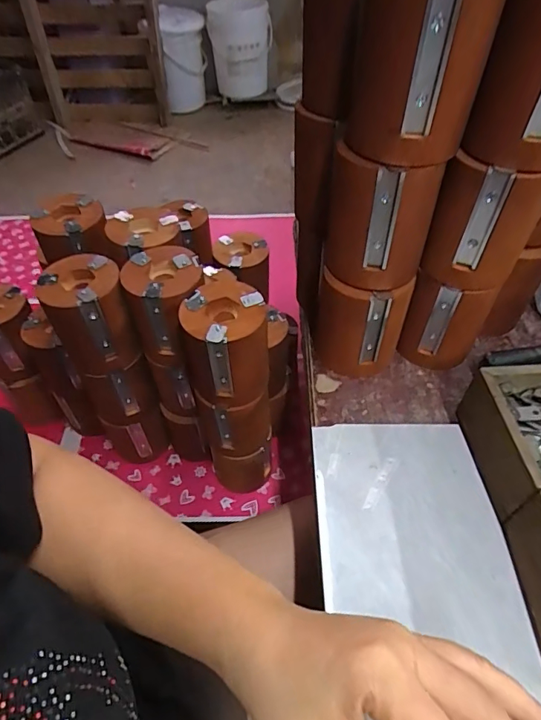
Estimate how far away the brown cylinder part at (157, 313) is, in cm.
48.7
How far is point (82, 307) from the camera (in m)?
0.446
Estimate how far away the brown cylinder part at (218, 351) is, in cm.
45.5
